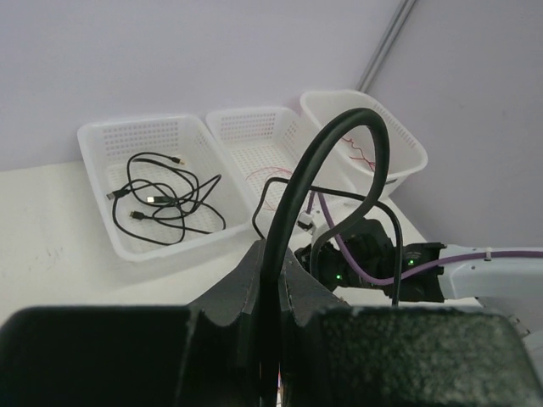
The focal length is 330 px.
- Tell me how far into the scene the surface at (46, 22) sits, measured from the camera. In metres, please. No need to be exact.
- The surface at (46, 22) sits about 0.52 metres away.
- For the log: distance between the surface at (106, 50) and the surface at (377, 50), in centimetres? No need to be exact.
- Around 71 centimetres.
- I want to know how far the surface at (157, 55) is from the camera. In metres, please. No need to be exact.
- Looks like 0.65 metres.
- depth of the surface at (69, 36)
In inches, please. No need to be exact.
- 22 inches from the camera.
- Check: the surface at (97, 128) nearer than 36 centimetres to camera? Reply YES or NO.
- NO.
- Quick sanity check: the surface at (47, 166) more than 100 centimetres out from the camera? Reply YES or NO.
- NO.
